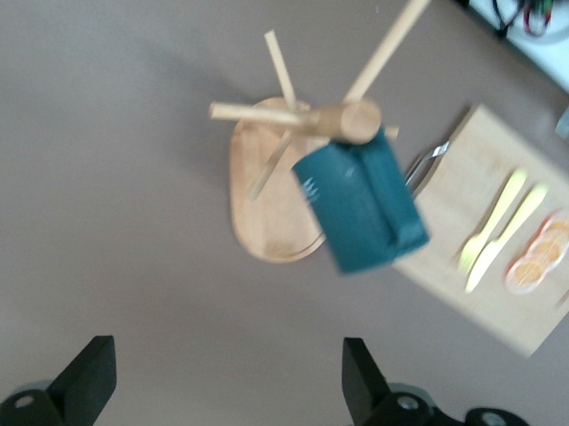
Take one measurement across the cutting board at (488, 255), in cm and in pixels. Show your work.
Actual size: about 24.7 cm
Endpoints: (453, 307), (550, 164)
Apparent size = sqrt((550 - 453)^2 + (307 - 164)^2) = 173 px
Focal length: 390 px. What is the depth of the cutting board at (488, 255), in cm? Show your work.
Distance from the camera = focal length * actual size / apparent size = 390 * 24.7 / 173 = 55.7 cm
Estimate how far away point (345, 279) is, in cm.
56.3
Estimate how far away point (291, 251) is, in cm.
53.6
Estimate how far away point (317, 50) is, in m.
0.494
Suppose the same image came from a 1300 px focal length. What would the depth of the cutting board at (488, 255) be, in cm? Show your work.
Distance from the camera = focal length * actual size / apparent size = 1300 * 24.7 / 173 = 185.6 cm
